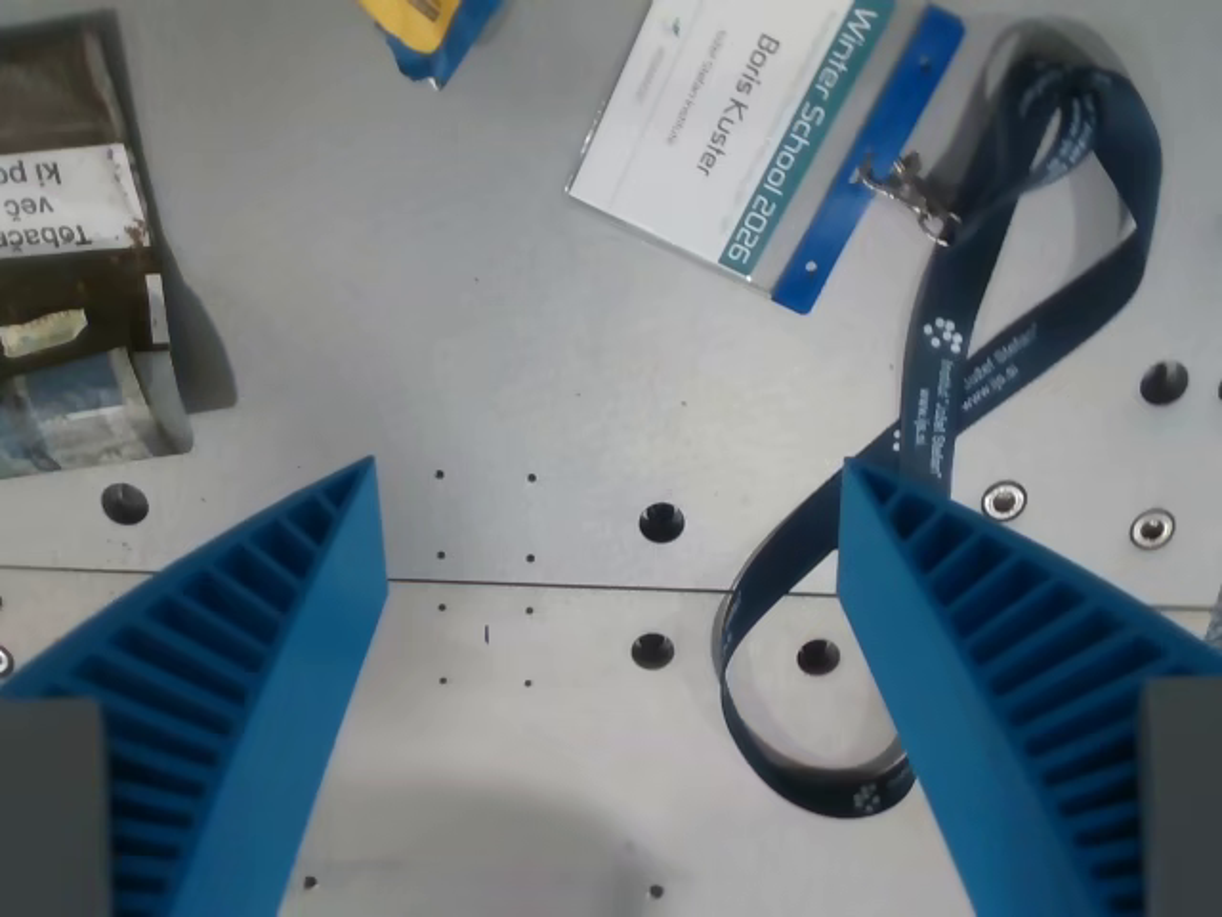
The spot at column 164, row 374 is 1.9 cm above the work surface.
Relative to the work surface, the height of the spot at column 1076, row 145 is 3.0 cm.
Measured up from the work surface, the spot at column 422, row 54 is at 2.6 cm.
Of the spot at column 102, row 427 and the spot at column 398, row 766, the spot at column 398, row 766 is lower.
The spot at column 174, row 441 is 2.5 cm above the work surface.
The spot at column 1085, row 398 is 0.0 cm above the work surface.
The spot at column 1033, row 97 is 2.0 cm above the work surface.
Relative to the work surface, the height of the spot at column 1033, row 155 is 2.3 cm.
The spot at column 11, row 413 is 3.3 cm above the work surface.
